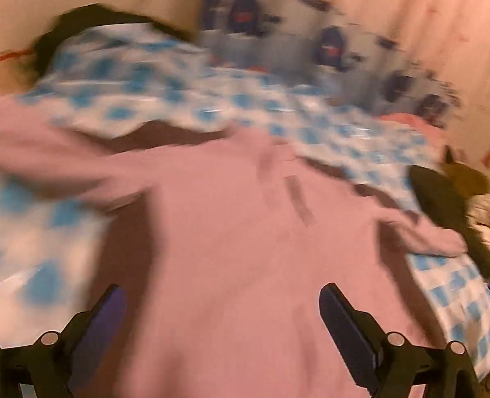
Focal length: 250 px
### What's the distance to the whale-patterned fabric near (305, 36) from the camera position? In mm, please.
974 mm from the camera.

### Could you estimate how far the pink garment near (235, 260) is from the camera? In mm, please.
356 mm or so.

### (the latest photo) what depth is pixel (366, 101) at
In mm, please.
Close to 1165 mm.

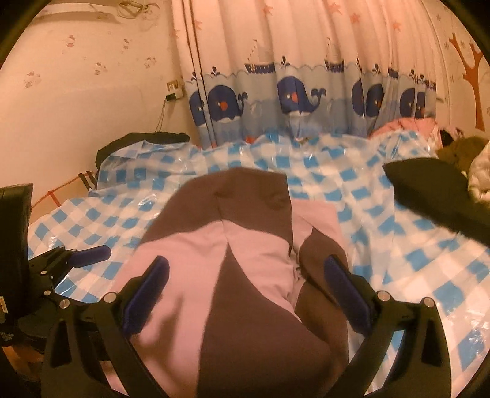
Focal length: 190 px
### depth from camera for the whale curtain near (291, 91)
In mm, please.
It's 848 mm away.

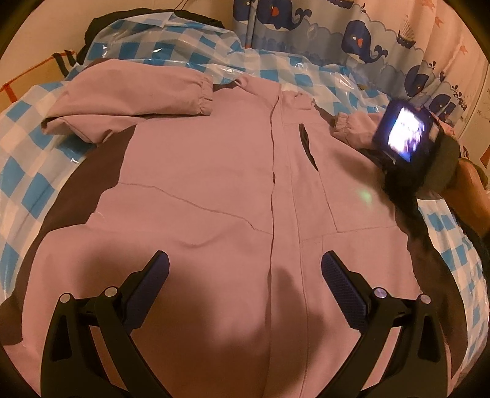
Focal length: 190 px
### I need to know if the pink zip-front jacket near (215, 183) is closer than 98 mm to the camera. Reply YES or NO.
NO.

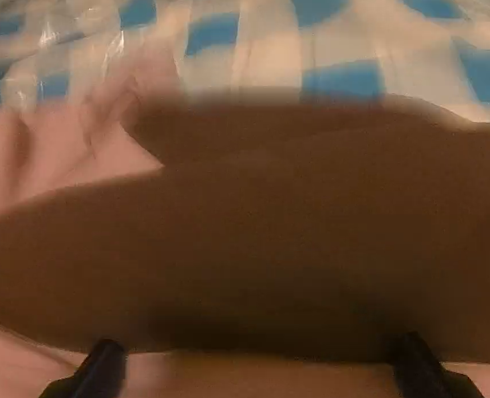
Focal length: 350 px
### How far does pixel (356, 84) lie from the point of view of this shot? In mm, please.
Maybe 205 mm.

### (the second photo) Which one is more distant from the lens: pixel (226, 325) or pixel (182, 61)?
Looks like pixel (182, 61).

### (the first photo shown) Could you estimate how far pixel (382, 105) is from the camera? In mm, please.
I'd estimate 1163 mm.

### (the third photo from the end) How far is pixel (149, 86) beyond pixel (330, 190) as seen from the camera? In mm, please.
543 mm behind.

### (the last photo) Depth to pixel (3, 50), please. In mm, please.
It's 397 mm away.

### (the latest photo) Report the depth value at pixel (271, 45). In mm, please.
Pixel (271, 45) sits about 266 mm away.

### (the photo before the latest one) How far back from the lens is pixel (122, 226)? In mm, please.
Around 151 mm.

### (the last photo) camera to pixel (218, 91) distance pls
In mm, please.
The depth is 252 mm.

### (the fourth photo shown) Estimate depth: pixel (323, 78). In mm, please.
Depth: 219 mm.

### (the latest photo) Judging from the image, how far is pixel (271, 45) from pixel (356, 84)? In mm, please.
Around 93 mm.

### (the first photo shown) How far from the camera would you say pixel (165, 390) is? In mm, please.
It's about 195 mm away.

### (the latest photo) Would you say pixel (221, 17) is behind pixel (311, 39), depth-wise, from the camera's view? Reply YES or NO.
YES.

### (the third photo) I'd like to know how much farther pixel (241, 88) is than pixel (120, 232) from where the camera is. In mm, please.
Pixel (241, 88) sits 225 mm further back.

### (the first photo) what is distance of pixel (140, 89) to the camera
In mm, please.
Close to 584 mm.

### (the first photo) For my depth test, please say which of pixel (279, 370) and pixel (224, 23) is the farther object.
Pixel (224, 23) is more distant.

